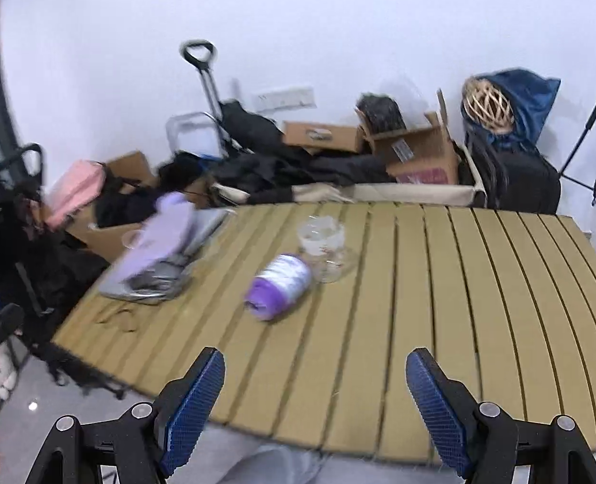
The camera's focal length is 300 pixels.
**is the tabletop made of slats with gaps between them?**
yes, it's slatted

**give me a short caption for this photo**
robot gripper facing a cluttered room

**I want to know how far pixel (396, 113) is from the camera. No need to be exact. Tell me briefly.**
In camera coordinates, pixel (396, 113) has a depth of 854 millimetres.

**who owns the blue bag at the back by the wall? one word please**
unknown

